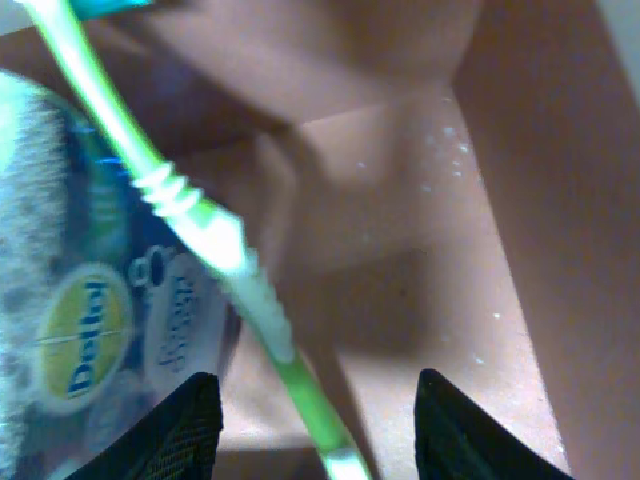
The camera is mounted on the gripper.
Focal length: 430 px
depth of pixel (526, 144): 11.0 centimeters
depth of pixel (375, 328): 14.4 centimeters
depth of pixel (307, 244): 15.0 centimeters
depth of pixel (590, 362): 10.5 centimeters
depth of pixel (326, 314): 14.6 centimeters
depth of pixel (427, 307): 14.3 centimeters
